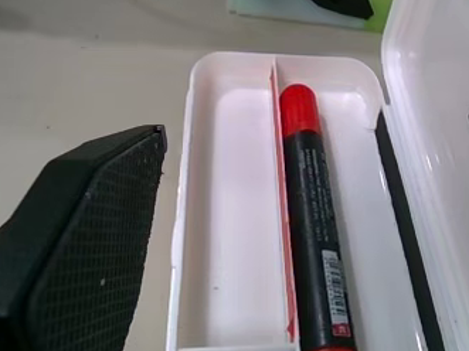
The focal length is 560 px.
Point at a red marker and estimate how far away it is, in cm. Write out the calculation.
Pixel: (315, 229)
Edge pixels: (289, 237), (336, 230)
Size in pixels = sqrt((336 - 289)**2 + (237 - 230)**2) = 48 px
Physical size ~ 1.6 cm
Distance from the camera = focal length * physical size / size in pixels = 560 * 1.6 / 48 = 18.7 cm
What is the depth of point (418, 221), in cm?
20.8
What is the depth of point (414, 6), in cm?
24.0
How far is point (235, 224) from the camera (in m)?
0.215
